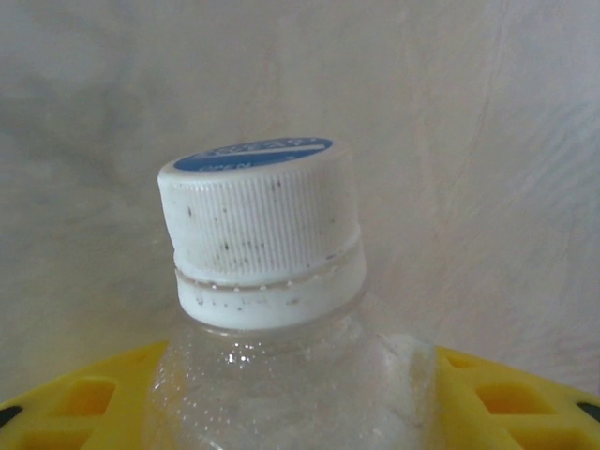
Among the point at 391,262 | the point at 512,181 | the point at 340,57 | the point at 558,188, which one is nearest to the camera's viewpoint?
the point at 340,57

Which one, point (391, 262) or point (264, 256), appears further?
point (391, 262)

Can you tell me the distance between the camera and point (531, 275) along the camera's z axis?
181 millimetres

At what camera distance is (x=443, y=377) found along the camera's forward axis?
7.2 centimetres

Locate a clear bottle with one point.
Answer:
[286,375]

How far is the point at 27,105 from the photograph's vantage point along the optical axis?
2.71 inches

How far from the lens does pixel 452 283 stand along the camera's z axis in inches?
5.85

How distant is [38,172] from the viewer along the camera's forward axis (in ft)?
0.236

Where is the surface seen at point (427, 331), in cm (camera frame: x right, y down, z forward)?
(5.3, 4.2, 14.6)

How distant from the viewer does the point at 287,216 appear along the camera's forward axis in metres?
0.077

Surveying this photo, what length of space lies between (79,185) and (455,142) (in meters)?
0.119

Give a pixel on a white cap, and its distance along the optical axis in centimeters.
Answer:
(258, 220), 7.6 centimeters

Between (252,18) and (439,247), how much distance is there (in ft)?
0.333

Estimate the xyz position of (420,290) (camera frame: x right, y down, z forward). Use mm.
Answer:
(48, 24, 139)

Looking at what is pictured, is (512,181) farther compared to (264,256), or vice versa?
(512,181)

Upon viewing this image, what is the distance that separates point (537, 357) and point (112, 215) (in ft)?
0.746

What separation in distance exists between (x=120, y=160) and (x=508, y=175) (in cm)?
14.8

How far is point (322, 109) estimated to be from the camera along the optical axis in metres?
0.101

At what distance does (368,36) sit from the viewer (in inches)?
4.11
